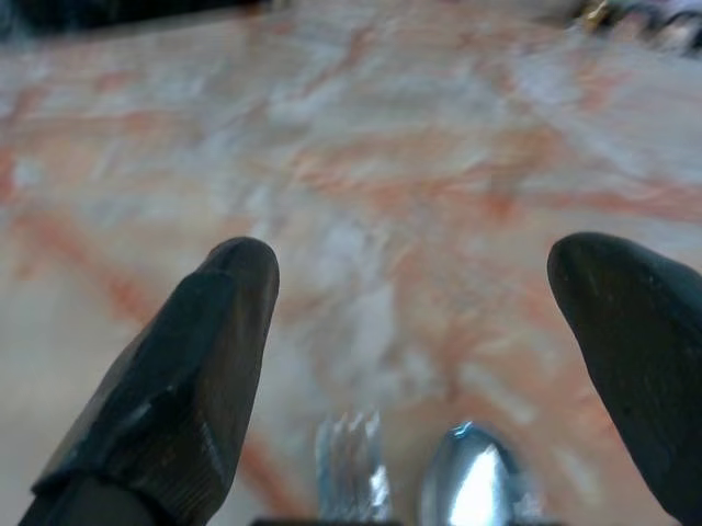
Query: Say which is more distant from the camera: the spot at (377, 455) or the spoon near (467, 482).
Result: spot at (377, 455)
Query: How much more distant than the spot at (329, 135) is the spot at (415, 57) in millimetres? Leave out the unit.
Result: 163
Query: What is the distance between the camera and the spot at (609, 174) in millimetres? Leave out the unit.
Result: 346
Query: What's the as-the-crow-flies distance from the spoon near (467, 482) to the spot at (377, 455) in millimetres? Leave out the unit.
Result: 40
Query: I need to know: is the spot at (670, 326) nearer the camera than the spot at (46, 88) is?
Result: yep
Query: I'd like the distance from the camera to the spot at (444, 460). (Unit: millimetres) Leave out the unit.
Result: 154
